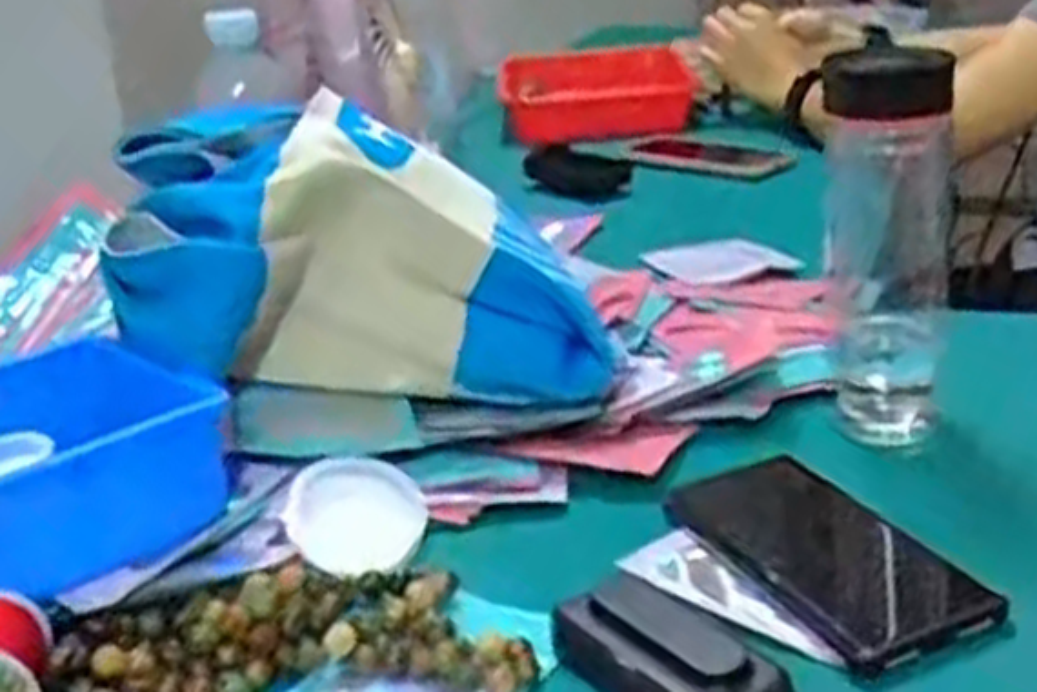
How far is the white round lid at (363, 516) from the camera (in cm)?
64.7
